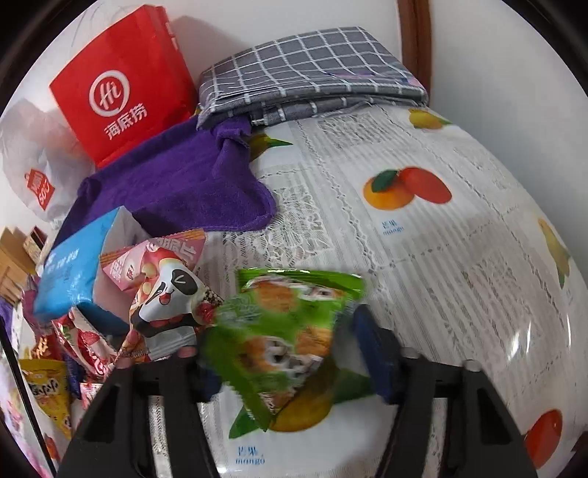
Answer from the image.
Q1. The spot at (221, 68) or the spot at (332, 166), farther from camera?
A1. The spot at (221, 68)

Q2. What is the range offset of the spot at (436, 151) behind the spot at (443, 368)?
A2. 133 millimeters

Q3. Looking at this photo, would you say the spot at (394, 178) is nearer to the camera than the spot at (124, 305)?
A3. No

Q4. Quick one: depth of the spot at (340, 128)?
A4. 242 millimeters

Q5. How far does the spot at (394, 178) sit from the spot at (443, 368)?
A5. 159 millimeters

